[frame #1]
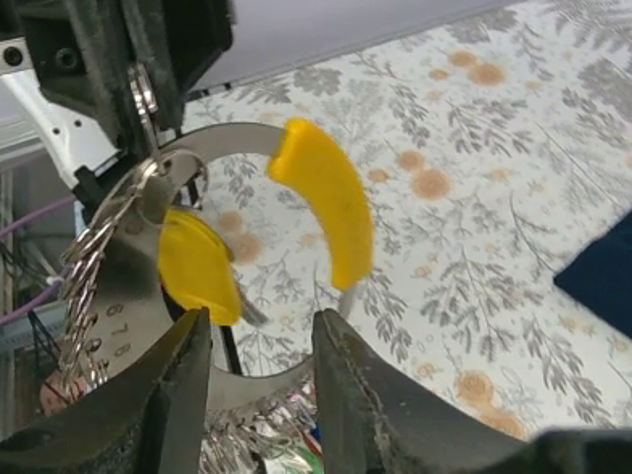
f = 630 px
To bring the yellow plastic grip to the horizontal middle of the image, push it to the right.
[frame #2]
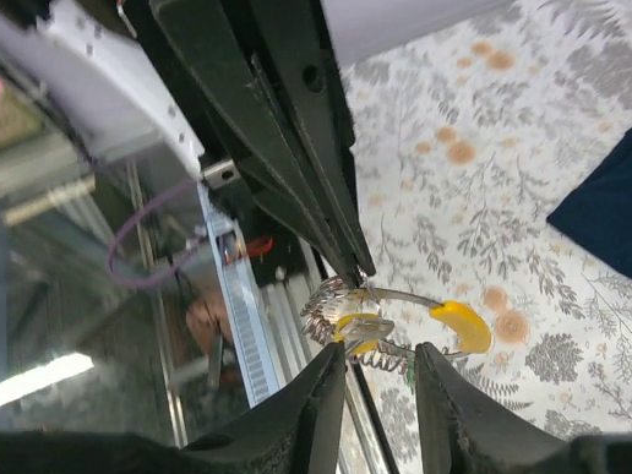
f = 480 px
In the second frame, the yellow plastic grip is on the right.
